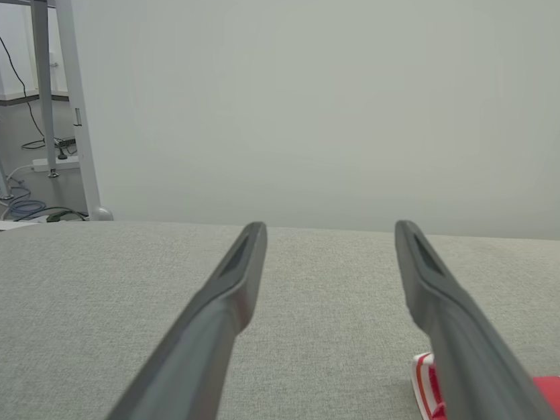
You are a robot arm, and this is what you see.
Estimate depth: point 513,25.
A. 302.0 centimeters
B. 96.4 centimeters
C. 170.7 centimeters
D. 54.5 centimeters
D. 54.5 centimeters

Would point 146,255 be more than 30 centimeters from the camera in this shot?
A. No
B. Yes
B. Yes

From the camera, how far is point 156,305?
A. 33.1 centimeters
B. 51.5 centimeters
A. 33.1 centimeters

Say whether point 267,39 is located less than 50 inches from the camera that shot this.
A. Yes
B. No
A. Yes

